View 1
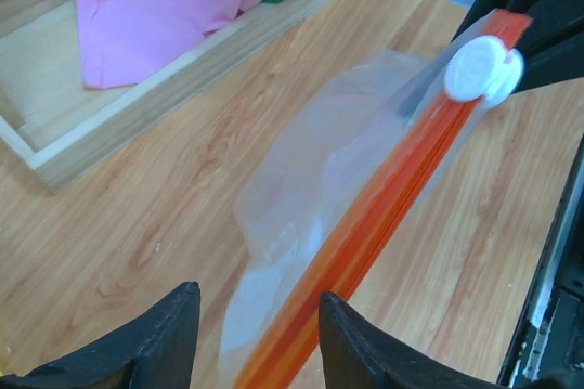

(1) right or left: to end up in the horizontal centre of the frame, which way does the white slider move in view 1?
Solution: left
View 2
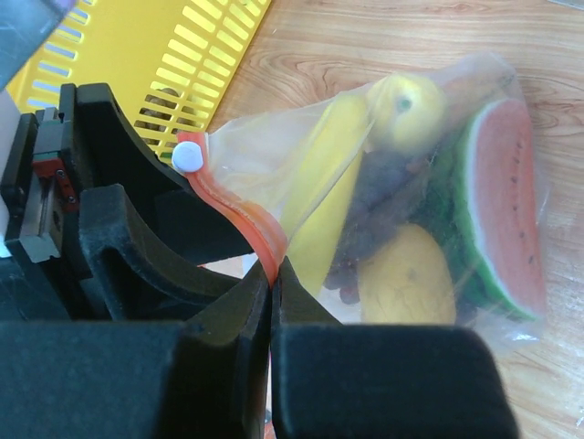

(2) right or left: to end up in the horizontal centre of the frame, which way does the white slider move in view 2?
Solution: right
